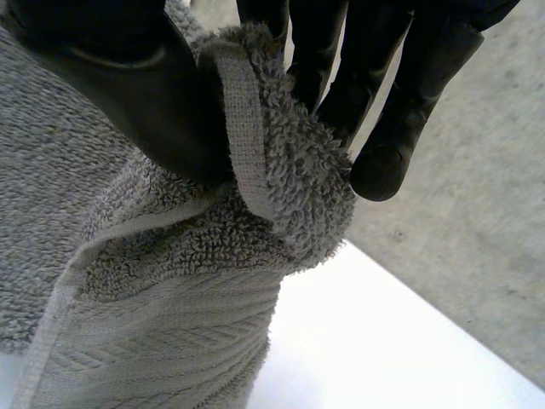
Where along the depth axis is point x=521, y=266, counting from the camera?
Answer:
0.551 metres
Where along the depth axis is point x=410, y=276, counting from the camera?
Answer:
0.655 metres
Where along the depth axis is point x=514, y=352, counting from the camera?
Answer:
0.569 metres
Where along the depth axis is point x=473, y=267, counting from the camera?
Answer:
0.592 metres
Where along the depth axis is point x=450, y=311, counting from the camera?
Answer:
0.619 metres
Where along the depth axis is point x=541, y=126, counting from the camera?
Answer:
0.518 metres
